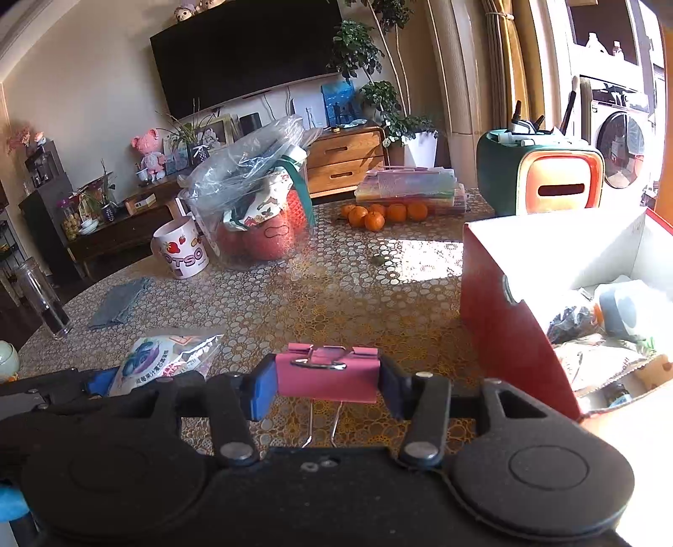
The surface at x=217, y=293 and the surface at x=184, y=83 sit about 5.9ft from each other.
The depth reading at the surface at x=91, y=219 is 6.0ft.
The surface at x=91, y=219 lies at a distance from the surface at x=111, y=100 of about 3.0ft.
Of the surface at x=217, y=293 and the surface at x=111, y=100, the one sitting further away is the surface at x=111, y=100.
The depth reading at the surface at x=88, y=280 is 6.6ft.
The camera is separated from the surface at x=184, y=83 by 4.9ft.
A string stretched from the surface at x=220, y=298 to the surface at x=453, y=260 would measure 1.1ft.
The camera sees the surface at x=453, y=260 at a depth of 1.3ft.
